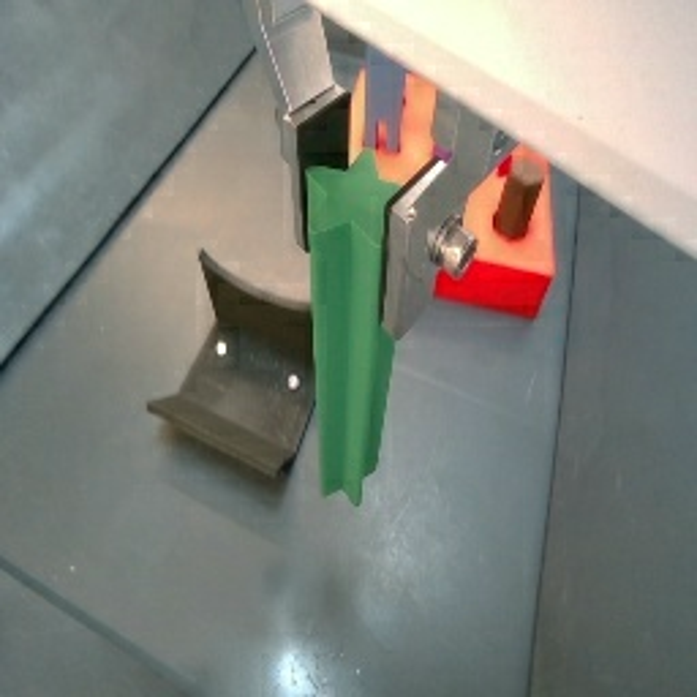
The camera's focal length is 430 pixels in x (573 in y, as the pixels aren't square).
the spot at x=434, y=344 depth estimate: 419 millimeters
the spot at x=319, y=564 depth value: 329 millimeters
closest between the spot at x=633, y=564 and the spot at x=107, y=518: the spot at x=633, y=564
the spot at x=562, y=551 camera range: 314 millimeters
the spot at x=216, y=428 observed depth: 348 millimeters
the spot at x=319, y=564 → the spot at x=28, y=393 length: 301 millimeters
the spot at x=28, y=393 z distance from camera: 396 millimeters
